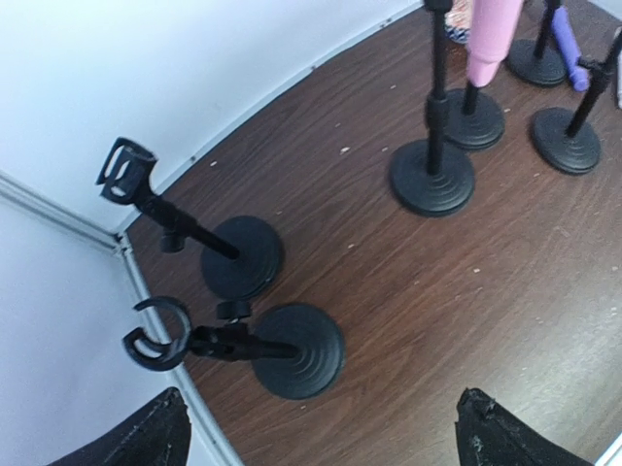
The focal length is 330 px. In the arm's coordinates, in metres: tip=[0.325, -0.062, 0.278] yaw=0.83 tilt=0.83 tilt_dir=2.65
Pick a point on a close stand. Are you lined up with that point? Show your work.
Close stand: pixel (431, 172)
Going straight down, the gripper lands at: (387, 378)
Error right in the picture: about 0.070 m
Error up in the picture: about 0.230 m
Picture right, in the arm's axes = (cos(yaw), sin(yaw)) = (cos(0.83), sin(0.83)) = (0.675, 0.738)
Picture up, in the arm's axes = (-sin(yaw), cos(yaw)) = (-0.738, 0.675)
Move = error right * picture right + error up * picture up = 0.070 * (0.675, 0.738) + 0.230 * (-0.738, 0.675) = (-0.122, 0.207) m
Goal = tip + move = (0.325, -0.062) + (-0.122, 0.207) = (0.203, 0.145) m
Distance to move = sqrt((-0.122)^2 + 0.207^2) = 0.240 m
Lined up (within 0.02 m)? 0.240 >= 0.02, so no
